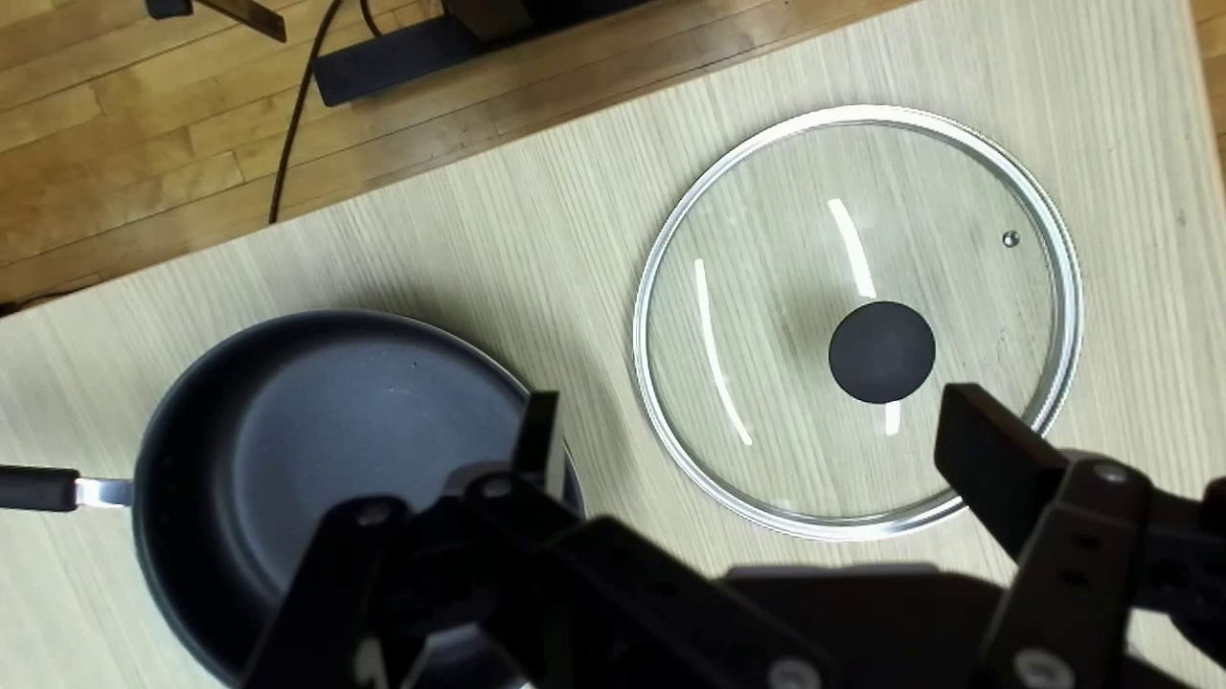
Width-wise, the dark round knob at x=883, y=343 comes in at 2.2 in.
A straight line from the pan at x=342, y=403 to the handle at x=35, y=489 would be 6.5 in long.
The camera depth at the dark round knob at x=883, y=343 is 15.0 in.
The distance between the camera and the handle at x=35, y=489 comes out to 15.3 in.
